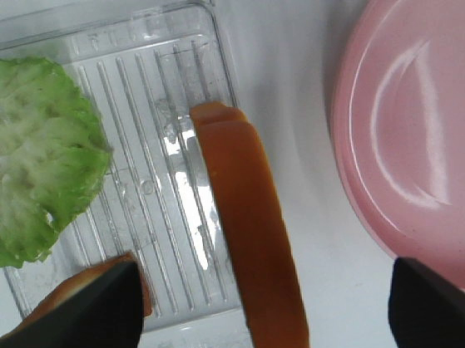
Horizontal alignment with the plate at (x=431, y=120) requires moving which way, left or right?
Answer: Confirmed: right.
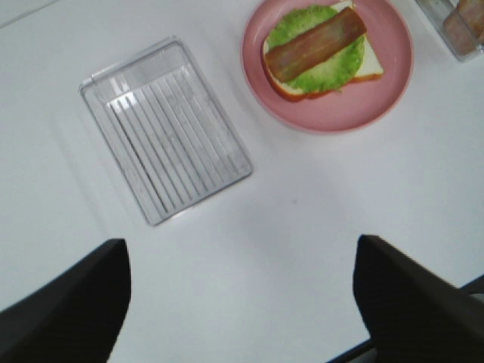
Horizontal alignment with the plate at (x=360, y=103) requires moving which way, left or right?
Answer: Confirmed: right.
